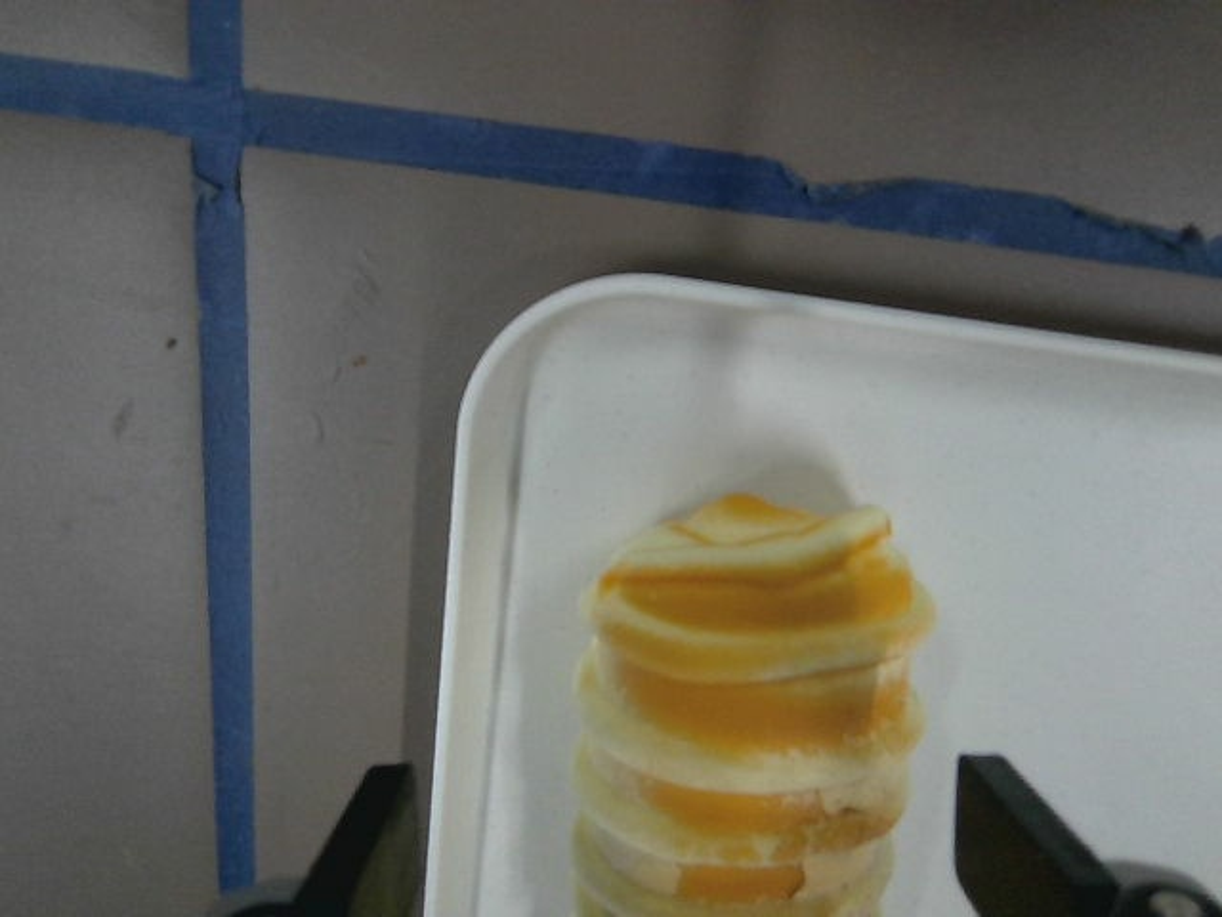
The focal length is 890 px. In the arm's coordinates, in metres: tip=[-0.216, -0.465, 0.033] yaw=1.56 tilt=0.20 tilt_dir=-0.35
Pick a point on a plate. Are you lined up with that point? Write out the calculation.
Plate: at (1041, 467)
Going straight down, the gripper lands at: (680, 778)
Error right in the image ≈ 0.071 m
Error up in the image ≈ 0.048 m
Image right, in the arm's axes = (cos(yaw), sin(yaw)) = (cos(1.56), sin(1.56)) = (0.011, 1.000)
Image up, in the arm's axes = (-sin(yaw), cos(yaw)) = (-1.000, 0.011)
Move = error right × image right + error up × image up = 0.071 × (0.011, 1.000) + 0.048 × (-1.000, 0.011) = (-0.047, 0.072) m
Goal = tip + move = (-0.216, -0.465) + (-0.047, 0.072) = (-0.263, -0.393) m
Distance to move = √((-0.047)² + 0.072²) = 0.086 m
Lined up (within 0.02 m)? 0.086 ≥ 0.02, so no
